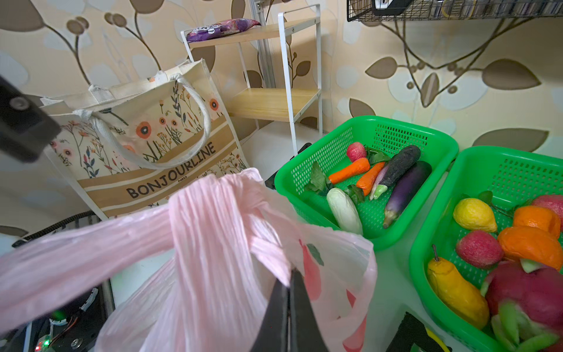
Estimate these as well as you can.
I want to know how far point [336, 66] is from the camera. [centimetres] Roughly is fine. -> about 61 cm
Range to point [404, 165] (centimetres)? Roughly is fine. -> about 44 cm
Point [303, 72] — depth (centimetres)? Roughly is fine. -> about 72 cm
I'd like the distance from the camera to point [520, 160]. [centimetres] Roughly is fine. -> about 37 cm
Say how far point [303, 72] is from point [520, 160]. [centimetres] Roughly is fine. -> about 61 cm
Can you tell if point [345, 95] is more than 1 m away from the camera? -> no
